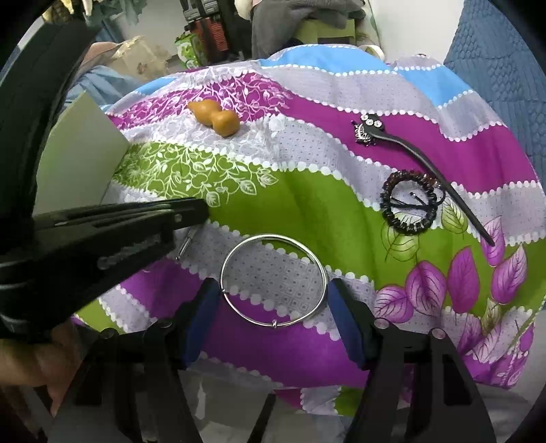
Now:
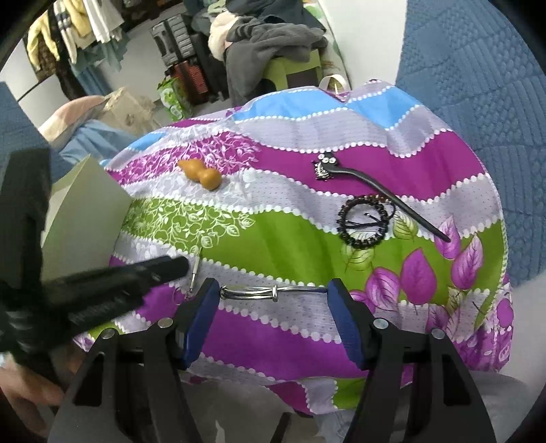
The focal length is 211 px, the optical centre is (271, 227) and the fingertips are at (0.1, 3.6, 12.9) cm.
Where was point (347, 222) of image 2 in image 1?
[391, 199]
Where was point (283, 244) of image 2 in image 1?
[315, 214]
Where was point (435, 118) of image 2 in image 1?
[489, 109]
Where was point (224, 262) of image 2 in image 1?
[233, 228]
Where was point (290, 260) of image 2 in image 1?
[323, 236]
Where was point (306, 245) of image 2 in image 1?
[346, 219]
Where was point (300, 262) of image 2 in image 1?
[336, 240]
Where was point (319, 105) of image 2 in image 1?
[363, 65]
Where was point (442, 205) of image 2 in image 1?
[490, 203]
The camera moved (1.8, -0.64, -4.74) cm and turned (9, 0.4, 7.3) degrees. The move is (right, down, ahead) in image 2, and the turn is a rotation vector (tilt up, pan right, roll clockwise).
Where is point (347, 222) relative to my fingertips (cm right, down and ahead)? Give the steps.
In image 1: (391, 199)
Lens distortion: too large to triangulate
Depth by eye ≈ 19.8 cm
Right of the camera ≈ 7.5 cm
Down from the camera ≈ -0.4 cm
Offset = (right, down, depth) - fingertips = (7.5, -0.4, 19.8) - (0.1, 3.6, 12.9) = (7.4, -4.0, 6.9) cm
Between the fingers? no
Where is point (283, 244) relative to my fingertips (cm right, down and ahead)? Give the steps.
In image 1: (315, 214)
Lens distortion: small
With the camera's turn undone = (315, 214) rotated by (-9, -0.4, -7.3) degrees = (314, 242)
Shift in x = 314 - 283 = 31 px
Pixels from centre = 314 - 271 = 43 px
Depth = (focal length × move right - pixels from centre × move ahead) / shift = (211 × 1.8 - 43 × (-4.74)) / 31 = (379.8 - (-203.82)) / 31 = 583.62 / 31 = 18.8 cm
Right of the camera = (x - centre x) × depth / focal length = (283 - 271) × 18.8 / 211 = 1.1 cm
Down from the camera = (y - centre y) × depth / focal length = (244 - 227) × 18.8 / 211 = 1.5 cm
Offset = (right, down, depth) - fingertips = (1.1, 1.5, 18.8) - (0.1, 3.6, 12.9) = (1.0, -2.1, 5.9) cm
Between the fingers? no
